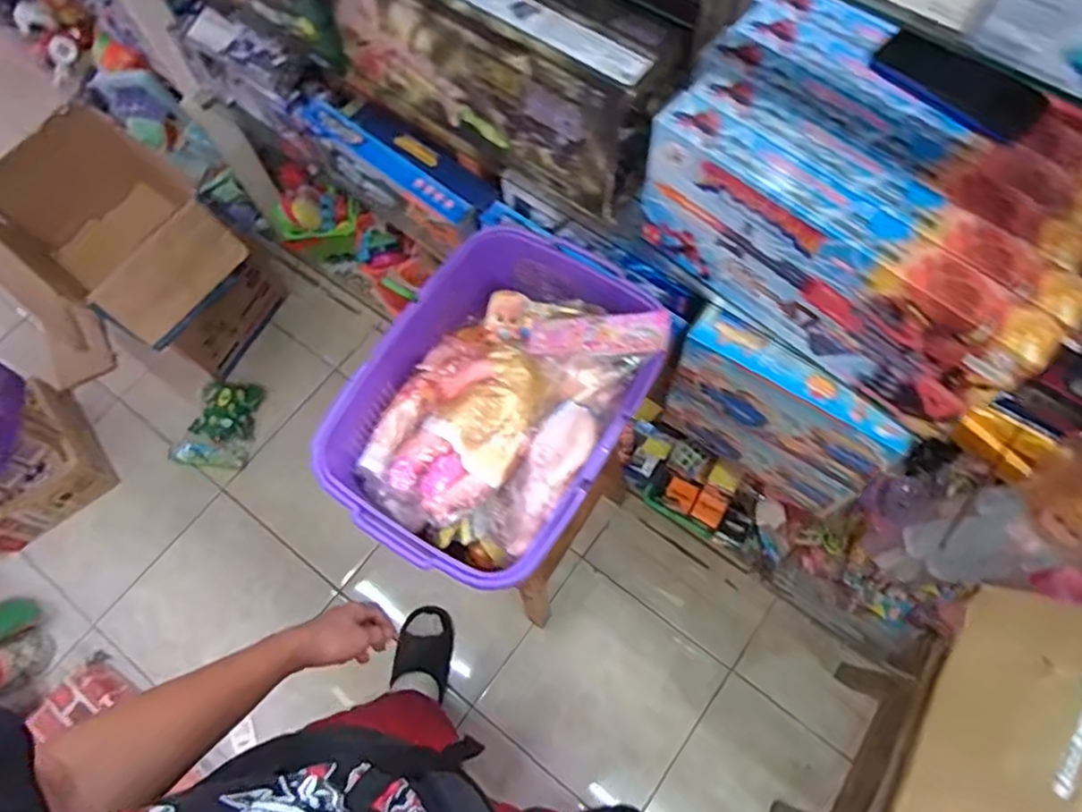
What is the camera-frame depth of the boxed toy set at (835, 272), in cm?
70.8
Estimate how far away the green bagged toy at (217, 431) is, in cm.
163.7
